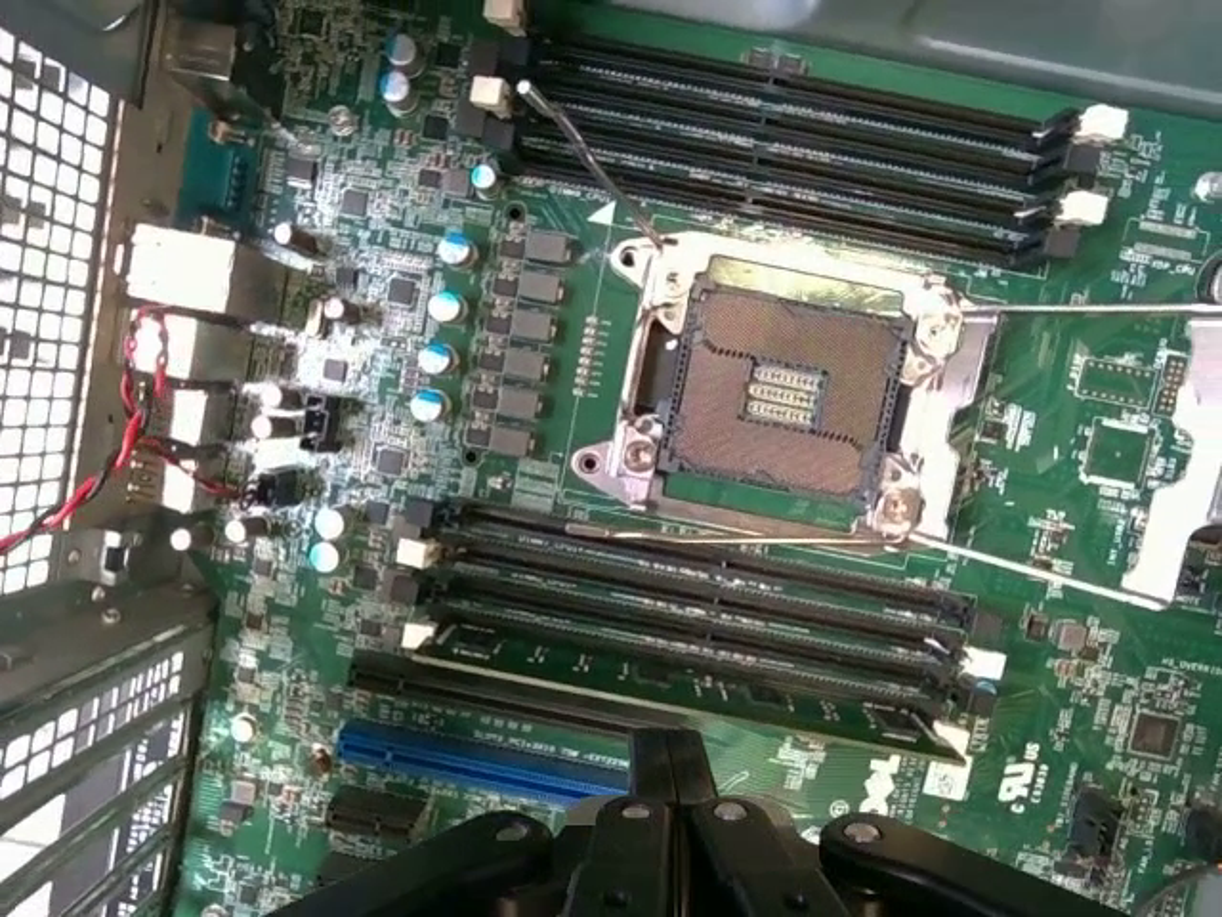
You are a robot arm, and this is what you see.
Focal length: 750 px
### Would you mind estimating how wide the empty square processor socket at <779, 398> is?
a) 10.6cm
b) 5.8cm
b) 5.8cm

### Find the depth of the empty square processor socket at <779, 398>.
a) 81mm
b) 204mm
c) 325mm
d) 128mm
b) 204mm

